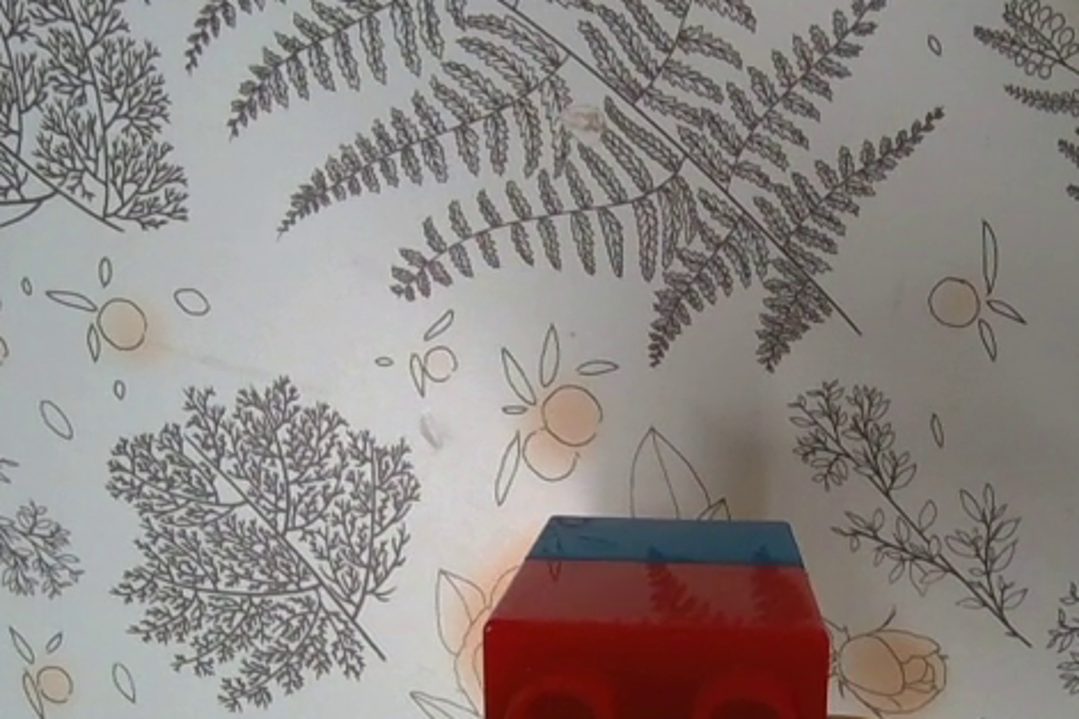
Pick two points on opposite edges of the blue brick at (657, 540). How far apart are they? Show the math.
True size ≈ 3.2 cm
Edge pixels: (539, 537), (796, 544)
Apparent size = √((796 − 539)² + (544 − 537)²) = 257 px
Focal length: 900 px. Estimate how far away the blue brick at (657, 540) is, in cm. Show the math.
Depth = focal length × true size ÷ apparent size = 900 × 3.2 ÷ 257 = 11.2 cm
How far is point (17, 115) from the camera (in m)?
0.15
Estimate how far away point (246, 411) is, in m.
0.16
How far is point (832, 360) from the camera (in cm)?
15.1
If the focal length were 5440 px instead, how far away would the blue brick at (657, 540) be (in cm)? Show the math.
Depth = focal length × true size ÷ apparent size = 5440 × 3.2 ÷ 257 = 67.7 cm
